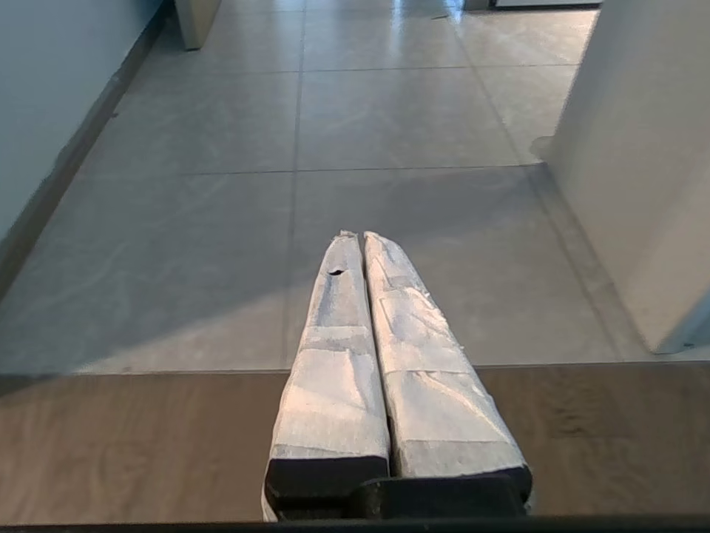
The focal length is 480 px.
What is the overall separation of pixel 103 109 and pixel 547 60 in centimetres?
155.8

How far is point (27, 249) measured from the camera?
3.474 feet

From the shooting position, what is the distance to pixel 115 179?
126.6 cm

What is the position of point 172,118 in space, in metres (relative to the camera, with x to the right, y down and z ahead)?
(-0.588, -0.474, 1.503)

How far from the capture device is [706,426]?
0.829 meters

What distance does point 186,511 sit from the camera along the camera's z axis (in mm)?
700

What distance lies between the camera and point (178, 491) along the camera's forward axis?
0.720 metres

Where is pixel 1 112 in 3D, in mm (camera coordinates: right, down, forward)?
(-777, -337, 994)

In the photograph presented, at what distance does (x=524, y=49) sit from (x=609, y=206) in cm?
109.7

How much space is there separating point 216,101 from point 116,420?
1134 millimetres

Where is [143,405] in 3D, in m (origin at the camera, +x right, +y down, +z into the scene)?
(-0.374, 0.245, 0.815)

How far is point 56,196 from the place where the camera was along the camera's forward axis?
1.190 m

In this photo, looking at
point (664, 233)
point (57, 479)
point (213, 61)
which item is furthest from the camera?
point (213, 61)

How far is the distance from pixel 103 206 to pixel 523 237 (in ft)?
3.401

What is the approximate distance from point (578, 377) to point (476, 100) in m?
1.033

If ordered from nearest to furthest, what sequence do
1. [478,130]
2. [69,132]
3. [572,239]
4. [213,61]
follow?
[572,239] < [69,132] < [478,130] < [213,61]

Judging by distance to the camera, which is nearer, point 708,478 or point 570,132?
point 708,478

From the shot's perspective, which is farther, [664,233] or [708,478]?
[664,233]

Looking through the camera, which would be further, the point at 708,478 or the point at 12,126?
the point at 12,126

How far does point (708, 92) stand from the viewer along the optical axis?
779mm

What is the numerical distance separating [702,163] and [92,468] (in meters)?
1.082

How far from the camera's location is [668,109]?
2.846ft

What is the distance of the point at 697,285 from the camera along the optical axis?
0.813 metres
